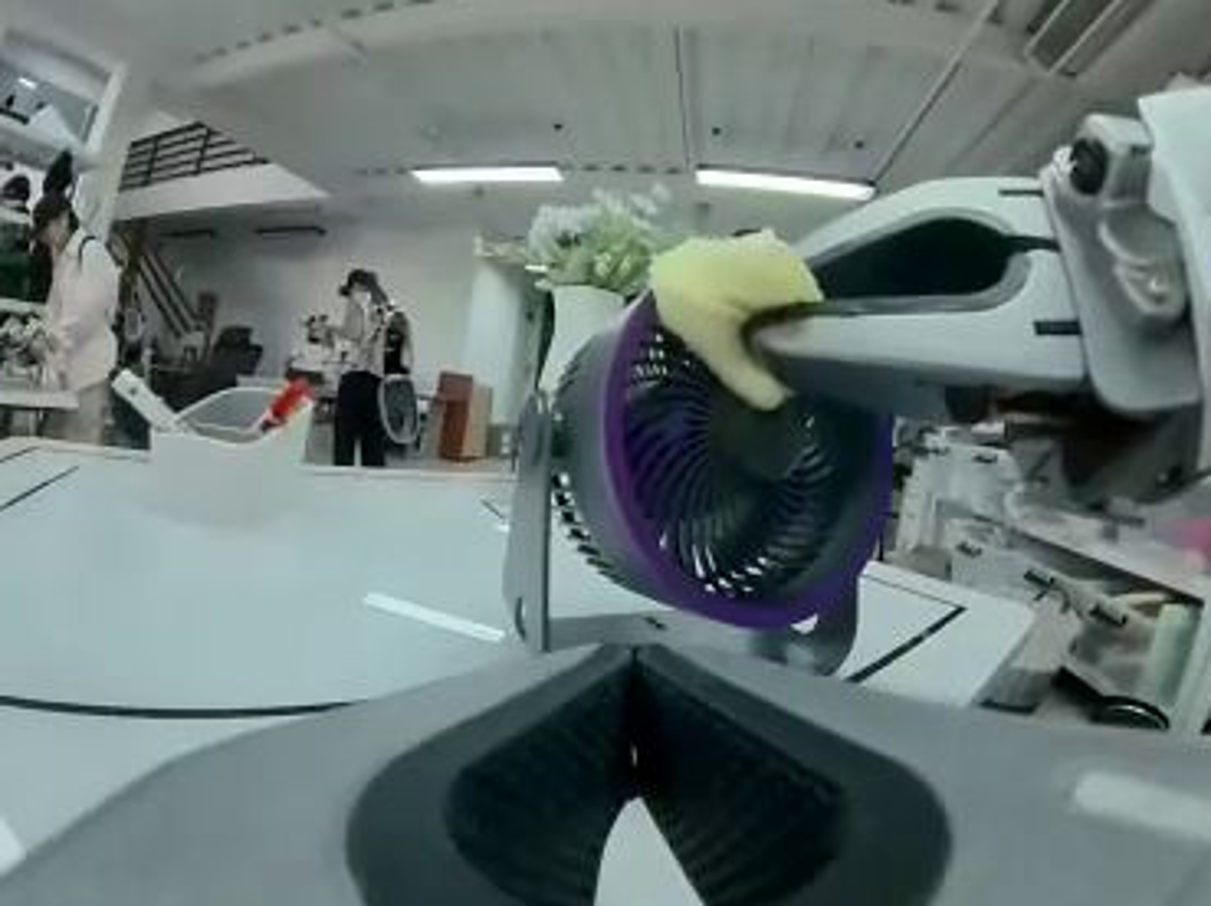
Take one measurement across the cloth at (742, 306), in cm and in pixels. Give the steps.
Real size ≈ 5.0 cm
Opposite edges: (696, 353), (796, 254)
Apparent size = √((796 − 696)² + (353 − 254)²) = 141 px
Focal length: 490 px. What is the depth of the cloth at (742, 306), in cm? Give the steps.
Depth = focal length × real size / apparent size = 490 × 5.0 / 141 = 17.4 cm
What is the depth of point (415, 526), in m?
0.411
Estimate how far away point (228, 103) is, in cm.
280.1
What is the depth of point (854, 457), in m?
0.209
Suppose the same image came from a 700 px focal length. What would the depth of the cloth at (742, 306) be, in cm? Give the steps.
Depth = focal length × real size / apparent size = 700 × 5.0 / 141 = 24.8 cm
